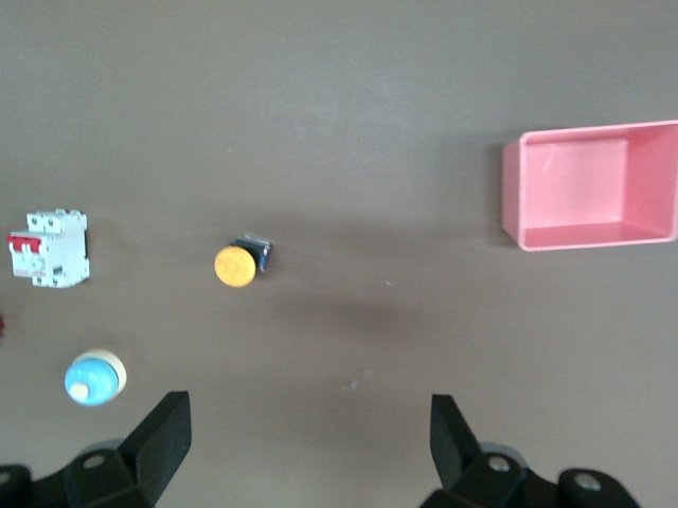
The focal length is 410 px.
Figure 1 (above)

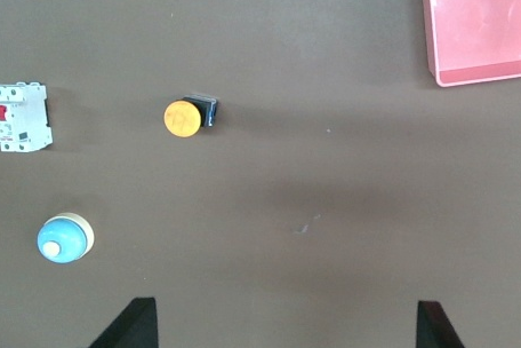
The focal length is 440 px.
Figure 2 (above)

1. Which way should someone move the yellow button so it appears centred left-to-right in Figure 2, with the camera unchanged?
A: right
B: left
A: right
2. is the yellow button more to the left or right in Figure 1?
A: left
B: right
A: left
